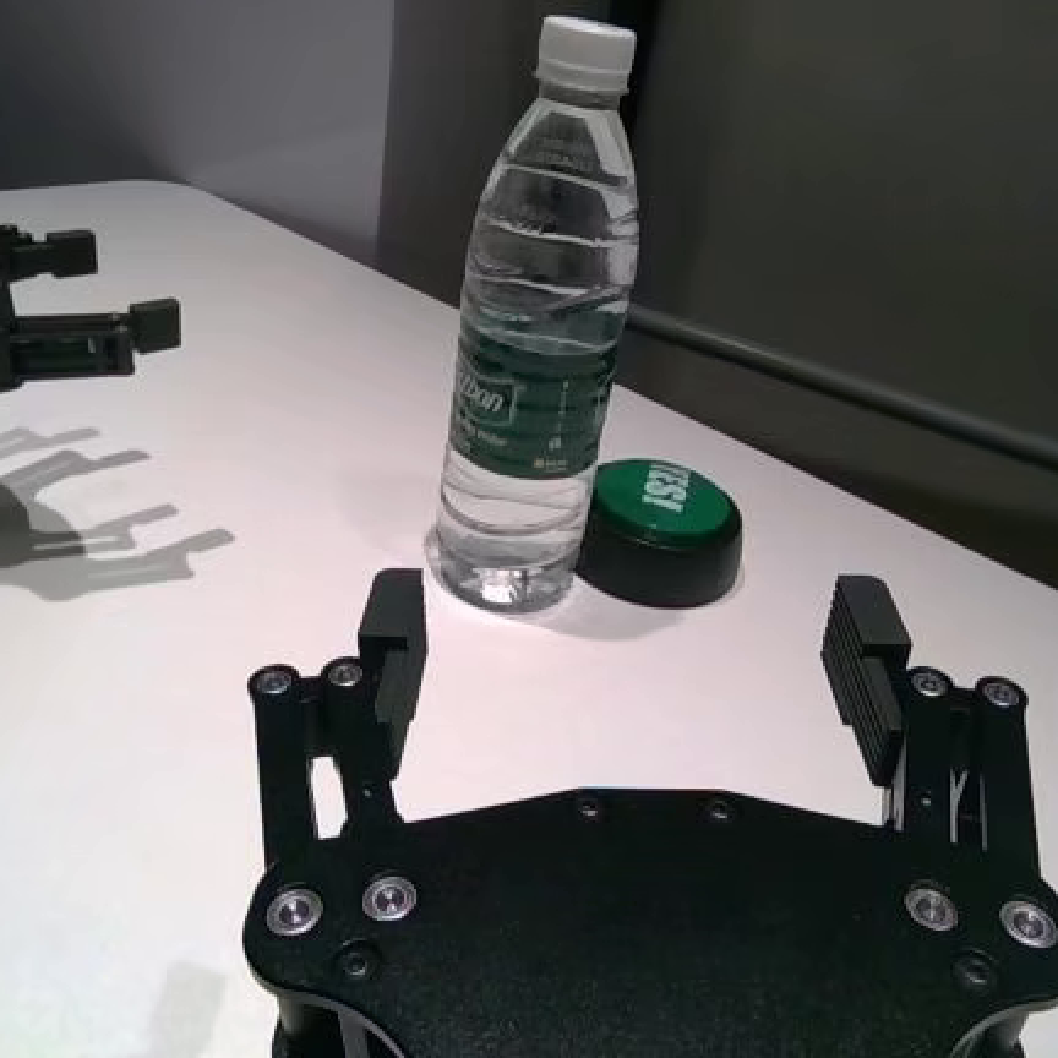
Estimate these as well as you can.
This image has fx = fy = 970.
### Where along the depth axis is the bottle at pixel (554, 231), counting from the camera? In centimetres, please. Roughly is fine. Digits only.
33

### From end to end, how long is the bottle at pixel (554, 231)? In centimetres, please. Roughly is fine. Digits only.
23

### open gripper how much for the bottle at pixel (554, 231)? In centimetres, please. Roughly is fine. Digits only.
6

